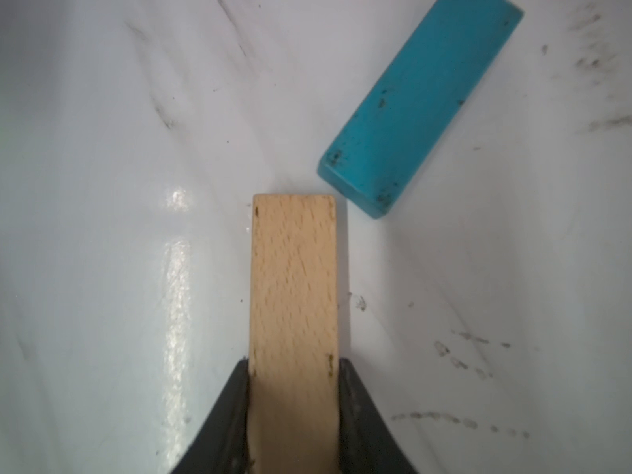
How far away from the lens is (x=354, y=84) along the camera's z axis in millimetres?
109

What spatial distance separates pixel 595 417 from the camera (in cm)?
10.6

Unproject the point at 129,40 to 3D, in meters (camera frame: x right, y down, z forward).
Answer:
(-0.079, -0.077, 0.102)

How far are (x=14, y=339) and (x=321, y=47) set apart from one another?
0.519 ft

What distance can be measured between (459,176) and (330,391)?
8.7cm

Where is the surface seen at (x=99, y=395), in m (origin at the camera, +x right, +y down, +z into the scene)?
(-0.078, 0.053, 0.089)

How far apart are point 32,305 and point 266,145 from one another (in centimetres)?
10.4

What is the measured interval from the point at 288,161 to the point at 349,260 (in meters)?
0.043

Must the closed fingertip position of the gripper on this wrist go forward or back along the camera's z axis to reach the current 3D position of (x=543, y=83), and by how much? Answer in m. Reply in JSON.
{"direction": "forward", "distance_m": 0.019}

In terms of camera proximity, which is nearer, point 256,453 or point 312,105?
point 256,453

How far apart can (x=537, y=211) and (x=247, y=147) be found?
11.5 cm

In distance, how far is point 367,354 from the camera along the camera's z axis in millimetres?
100

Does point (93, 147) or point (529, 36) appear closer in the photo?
point (93, 147)

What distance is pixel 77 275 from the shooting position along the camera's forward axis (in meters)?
0.092

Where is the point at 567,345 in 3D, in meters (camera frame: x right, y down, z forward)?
(0.090, 0.037, 0.107)

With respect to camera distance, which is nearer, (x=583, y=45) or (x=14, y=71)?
(x=14, y=71)

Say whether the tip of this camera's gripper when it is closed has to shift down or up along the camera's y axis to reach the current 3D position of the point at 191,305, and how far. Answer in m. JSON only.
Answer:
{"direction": "up", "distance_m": 0.024}

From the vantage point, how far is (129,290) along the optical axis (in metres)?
0.093

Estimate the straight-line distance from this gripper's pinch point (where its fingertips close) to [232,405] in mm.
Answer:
27

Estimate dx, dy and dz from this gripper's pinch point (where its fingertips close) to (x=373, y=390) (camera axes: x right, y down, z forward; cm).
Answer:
(2.9, 0.4, 0.3)

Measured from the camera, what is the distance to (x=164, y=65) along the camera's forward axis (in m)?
0.102

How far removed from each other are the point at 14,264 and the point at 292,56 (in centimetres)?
13.2

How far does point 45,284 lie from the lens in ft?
0.296

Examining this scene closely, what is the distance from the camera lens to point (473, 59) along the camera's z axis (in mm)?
98

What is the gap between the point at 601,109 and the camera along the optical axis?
0.117 m
